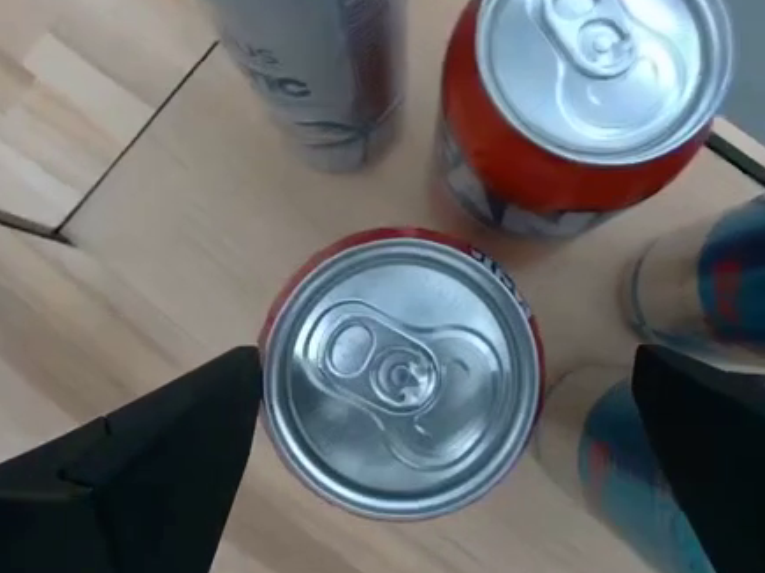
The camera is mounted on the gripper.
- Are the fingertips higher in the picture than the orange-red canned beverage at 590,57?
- no
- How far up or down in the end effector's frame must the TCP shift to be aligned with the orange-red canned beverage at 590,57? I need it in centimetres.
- up 5.5 cm
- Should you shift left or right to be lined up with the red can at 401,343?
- left
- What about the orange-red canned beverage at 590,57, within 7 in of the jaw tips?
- yes
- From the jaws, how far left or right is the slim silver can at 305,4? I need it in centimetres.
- left 3.1 cm
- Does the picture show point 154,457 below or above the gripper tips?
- below
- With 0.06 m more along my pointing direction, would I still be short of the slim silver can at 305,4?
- no
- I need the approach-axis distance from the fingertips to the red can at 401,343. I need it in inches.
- 0.2 in
